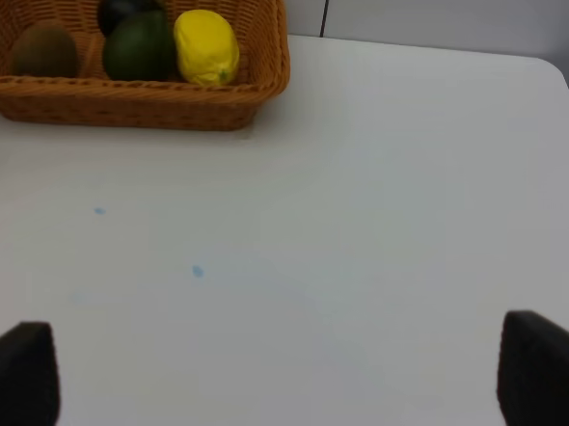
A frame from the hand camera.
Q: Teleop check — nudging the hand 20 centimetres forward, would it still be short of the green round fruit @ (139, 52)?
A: Yes.
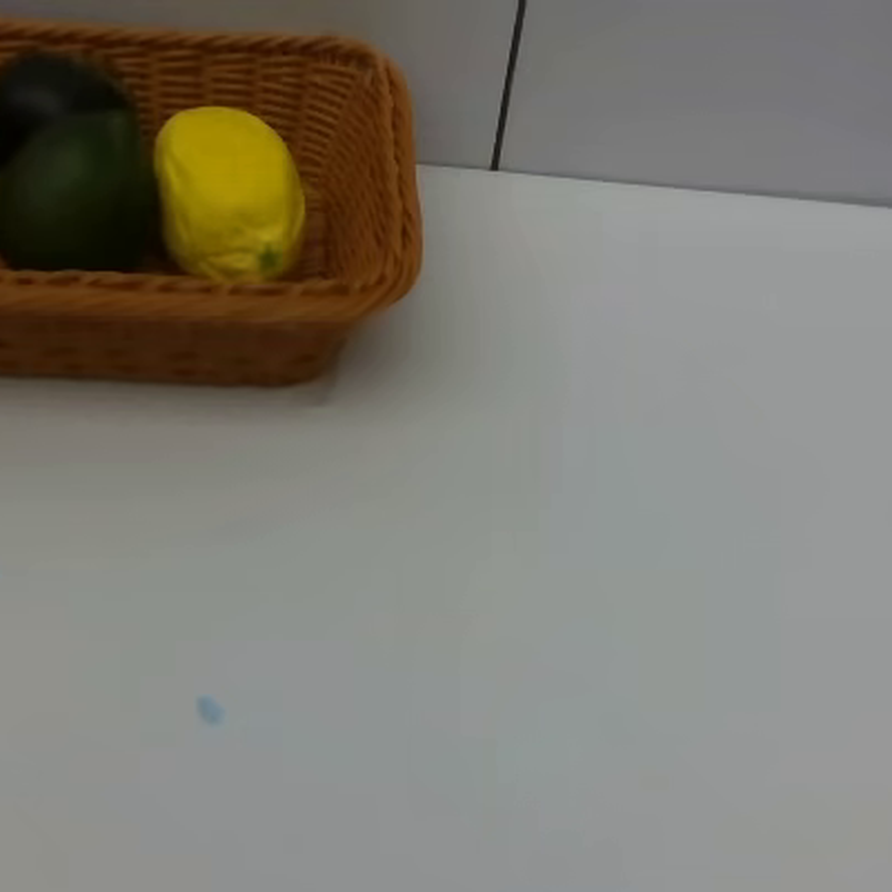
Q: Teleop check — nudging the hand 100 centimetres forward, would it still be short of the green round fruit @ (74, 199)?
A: No.
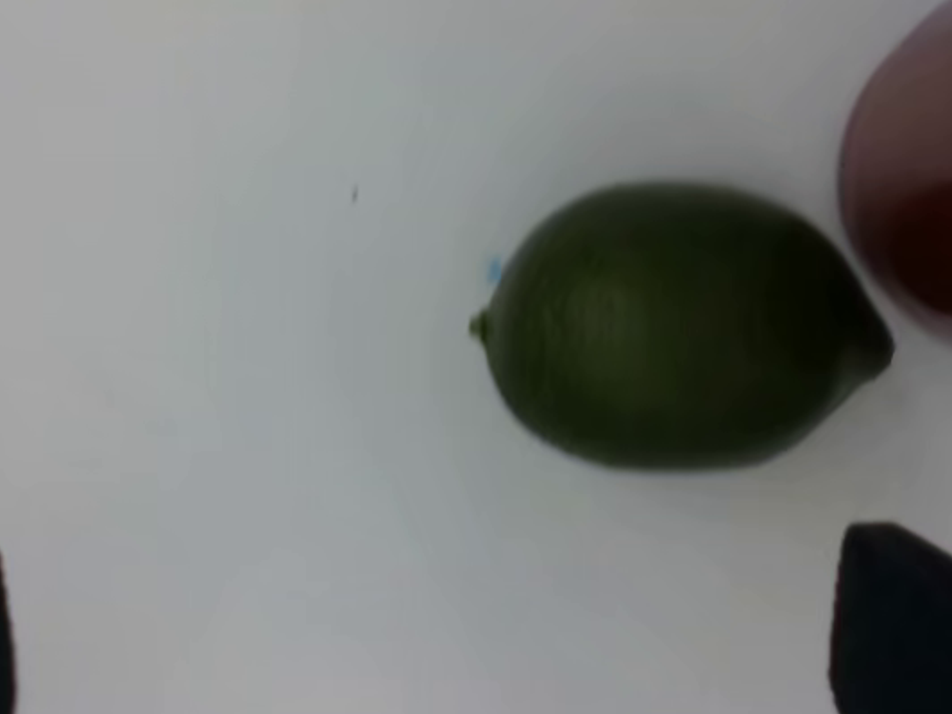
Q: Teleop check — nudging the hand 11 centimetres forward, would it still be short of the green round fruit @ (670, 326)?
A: No.
